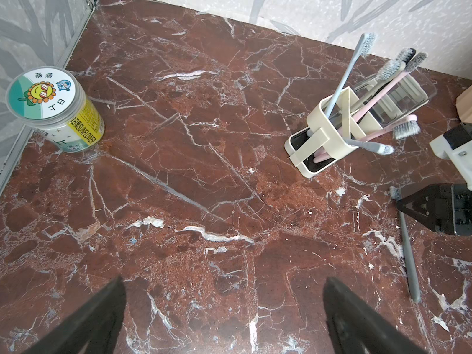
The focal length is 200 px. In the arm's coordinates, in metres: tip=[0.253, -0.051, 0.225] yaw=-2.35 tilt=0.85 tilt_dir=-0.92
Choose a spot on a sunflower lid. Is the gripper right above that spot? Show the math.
Sunflower lid: at (42, 92)
Going straight down, the gripper lands at: (199, 268)
Offset right in the picture ≈ -0.214 m
Offset up in the picture ≈ 0.200 m
Picture right, in the arm's axes = (cos(yaw), sin(yaw)) = (cos(-2.35), sin(-2.35)) = (-0.703, -0.711)
Picture up, in the arm's axes = (-sin(yaw), cos(yaw)) = (0.711, -0.703)
Move = offset right × picture right + offset up × picture up = -0.214 × (-0.703, -0.711) + 0.200 × (0.711, -0.703) = (0.293, 0.012) m
New position = tip + move = (0.253, -0.051) + (0.293, 0.012) = (0.546, -0.039) m
Length of the move = √(0.293² + 0.012²) = 0.293 m
Lined up (within 0.02 m)? 0.293 ≥ 0.02, so no
